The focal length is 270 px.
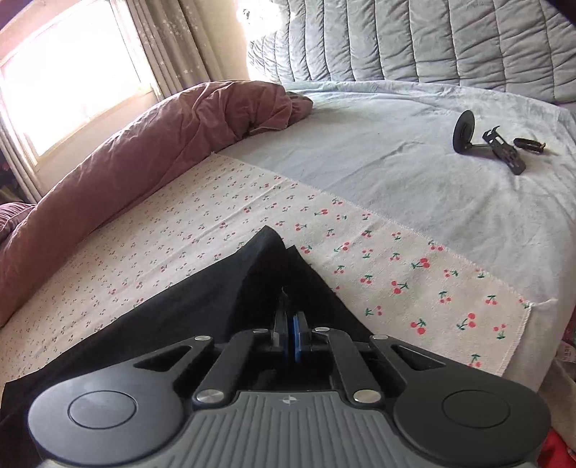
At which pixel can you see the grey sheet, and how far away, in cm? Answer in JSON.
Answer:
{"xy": [396, 151], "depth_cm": 41.4}

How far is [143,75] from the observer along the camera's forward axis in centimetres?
166.8

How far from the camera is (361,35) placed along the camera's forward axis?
0.654 m

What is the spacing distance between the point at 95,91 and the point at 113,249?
2.160m

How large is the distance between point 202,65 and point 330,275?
249.7 cm

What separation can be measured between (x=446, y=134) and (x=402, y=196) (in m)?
0.247

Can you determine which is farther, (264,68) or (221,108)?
(264,68)

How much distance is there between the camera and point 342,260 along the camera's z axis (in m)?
0.266

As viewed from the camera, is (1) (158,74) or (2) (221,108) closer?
(2) (221,108)

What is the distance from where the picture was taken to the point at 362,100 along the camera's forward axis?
708 millimetres

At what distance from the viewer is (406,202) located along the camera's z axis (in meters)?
0.307

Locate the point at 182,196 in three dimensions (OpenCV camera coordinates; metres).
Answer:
(-0.235, -0.120, 0.535)

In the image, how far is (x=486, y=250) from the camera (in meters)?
0.213

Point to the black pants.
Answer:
[216,299]

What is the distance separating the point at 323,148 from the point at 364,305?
38.0 cm

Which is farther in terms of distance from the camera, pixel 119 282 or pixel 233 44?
pixel 233 44

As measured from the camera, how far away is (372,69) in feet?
2.334

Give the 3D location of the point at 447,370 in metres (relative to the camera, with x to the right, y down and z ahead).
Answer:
(0.045, 0.034, 0.063)

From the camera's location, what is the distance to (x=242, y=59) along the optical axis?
1677 mm
